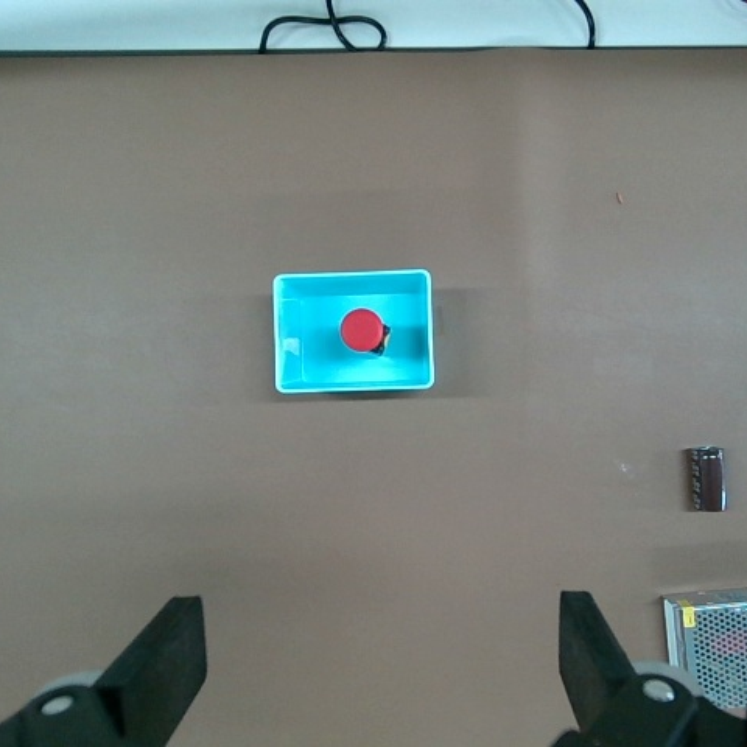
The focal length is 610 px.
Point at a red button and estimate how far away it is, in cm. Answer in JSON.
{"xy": [364, 330], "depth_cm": 53.7}
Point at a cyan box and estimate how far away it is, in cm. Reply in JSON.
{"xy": [294, 335], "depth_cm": 59.4}
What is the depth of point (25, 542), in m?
0.620
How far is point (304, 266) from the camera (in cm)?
62.3
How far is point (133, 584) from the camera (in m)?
0.616
